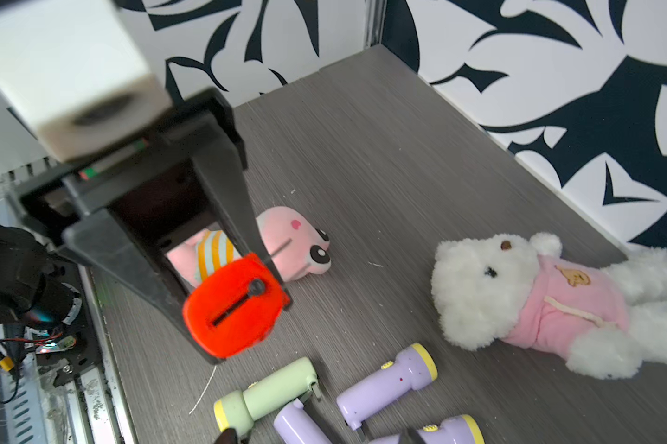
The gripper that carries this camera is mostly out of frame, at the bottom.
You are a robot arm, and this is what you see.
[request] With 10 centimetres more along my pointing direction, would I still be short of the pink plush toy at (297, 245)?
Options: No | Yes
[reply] Yes
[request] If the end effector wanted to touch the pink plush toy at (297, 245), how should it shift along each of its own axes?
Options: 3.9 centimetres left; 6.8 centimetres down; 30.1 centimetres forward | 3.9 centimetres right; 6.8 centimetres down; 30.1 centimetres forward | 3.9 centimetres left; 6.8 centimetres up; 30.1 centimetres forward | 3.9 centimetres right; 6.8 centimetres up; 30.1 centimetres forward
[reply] 3.9 centimetres left; 6.8 centimetres down; 30.1 centimetres forward
